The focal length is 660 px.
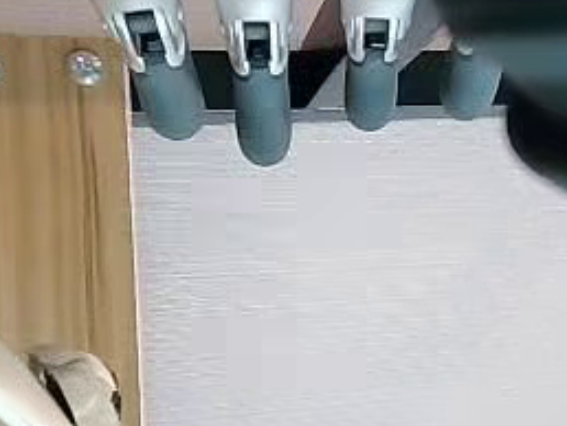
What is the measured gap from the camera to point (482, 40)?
0.197ft

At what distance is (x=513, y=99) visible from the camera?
2.55 inches

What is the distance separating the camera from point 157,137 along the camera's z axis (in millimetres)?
248

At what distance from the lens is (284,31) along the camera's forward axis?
0.460 ft

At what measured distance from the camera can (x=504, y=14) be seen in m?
0.055
